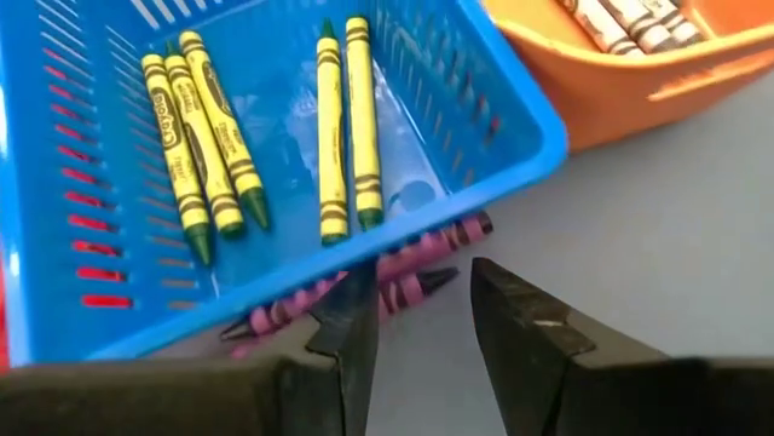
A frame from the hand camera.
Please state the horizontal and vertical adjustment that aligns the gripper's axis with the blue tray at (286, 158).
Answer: left: 4.7 cm, up: 2.6 cm
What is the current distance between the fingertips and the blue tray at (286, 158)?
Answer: 7.0 cm
